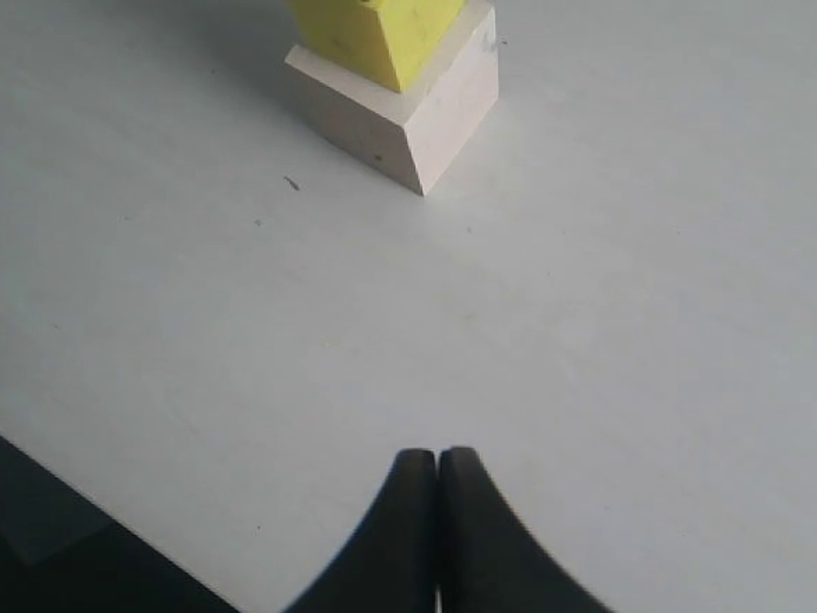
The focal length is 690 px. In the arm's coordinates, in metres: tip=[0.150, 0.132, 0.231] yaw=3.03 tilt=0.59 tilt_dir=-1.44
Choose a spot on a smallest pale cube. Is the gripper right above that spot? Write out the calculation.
Smallest pale cube: pixel (407, 133)
Going straight down, the gripper lands at: (495, 476)
Offset right in the image: about -0.041 m
Offset up in the image: about 0.166 m
Image right, in the arm's axes = (cos(yaw), sin(yaw)) = (cos(3.03), sin(3.03)) = (-0.994, 0.111)
Image up, in the arm's axes = (-sin(yaw), cos(yaw)) = (-0.111, -0.994)
Move = offset right * image right + offset up * image up = -0.041 * (-0.994, 0.111) + 0.166 * (-0.111, -0.994) = (0.022, -0.170) m
Target = tip + move = (0.150, 0.132) + (0.022, -0.170) = (0.172, -0.038) m
Length of the move = sqrt(0.022^2 + (-0.170)^2) = 0.171 m
Lined up (within 0.02 m)? 0.171 >= 0.02, so no
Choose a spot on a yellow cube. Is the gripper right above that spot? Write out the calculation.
Yellow cube: pixel (382, 41)
Going straight down, the gripper lands at: (495, 476)
Offset right in the image: about -0.045 m
Offset up in the image: about 0.188 m
Image right, in the arm's axes = (cos(yaw), sin(yaw)) = (cos(3.03), sin(3.03)) = (-0.994, 0.111)
Image up, in the arm's axes = (-sin(yaw), cos(yaw)) = (-0.111, -0.994)
Move = offset right * image right + offset up * image up = -0.045 * (-0.994, 0.111) + 0.188 * (-0.111, -0.994) = (0.024, -0.192) m
Target = tip + move = (0.150, 0.132) + (0.024, -0.192) = (0.174, -0.060) m
Length of the move = sqrt(0.024^2 + (-0.192)^2) = 0.193 m
Lined up (within 0.02 m)? 0.193 >= 0.02, so no
